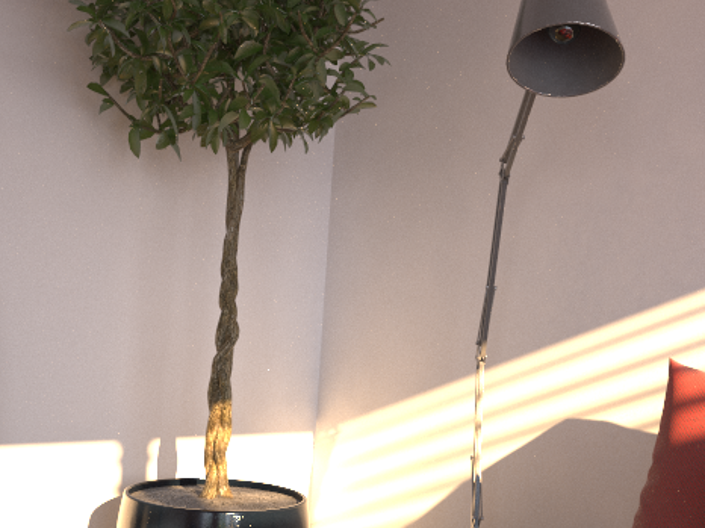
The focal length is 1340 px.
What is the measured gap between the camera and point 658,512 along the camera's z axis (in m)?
1.94

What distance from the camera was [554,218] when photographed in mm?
3028

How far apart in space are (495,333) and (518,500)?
40 cm

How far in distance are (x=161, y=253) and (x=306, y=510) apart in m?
0.76

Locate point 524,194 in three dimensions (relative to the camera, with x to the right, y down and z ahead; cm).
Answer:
(40, -16, 311)

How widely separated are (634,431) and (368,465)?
89cm

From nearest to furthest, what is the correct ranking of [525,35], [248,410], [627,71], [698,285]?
[525,35]
[698,285]
[627,71]
[248,410]

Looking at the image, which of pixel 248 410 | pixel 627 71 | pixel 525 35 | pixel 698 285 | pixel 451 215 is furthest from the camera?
pixel 248 410

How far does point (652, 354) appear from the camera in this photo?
2.79 metres

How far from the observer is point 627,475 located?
2824mm

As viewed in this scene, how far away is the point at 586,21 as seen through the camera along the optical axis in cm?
214

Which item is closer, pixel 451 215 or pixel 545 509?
pixel 545 509

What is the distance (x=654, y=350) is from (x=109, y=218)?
132 cm

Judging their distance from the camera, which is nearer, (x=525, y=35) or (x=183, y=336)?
(x=525, y=35)

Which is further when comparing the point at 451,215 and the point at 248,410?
the point at 248,410

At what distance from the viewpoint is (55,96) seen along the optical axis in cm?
314

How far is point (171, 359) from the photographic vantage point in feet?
11.0

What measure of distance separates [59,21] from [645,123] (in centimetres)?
134

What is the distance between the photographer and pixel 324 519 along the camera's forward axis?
11.9 ft

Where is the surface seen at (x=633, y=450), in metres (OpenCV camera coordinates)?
(0.60, 0.40, 2.82)

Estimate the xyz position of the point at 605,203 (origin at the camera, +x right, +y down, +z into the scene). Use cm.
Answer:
(55, -13, 291)

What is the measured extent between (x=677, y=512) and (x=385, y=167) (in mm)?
1741

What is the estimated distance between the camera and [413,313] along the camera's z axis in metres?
3.38
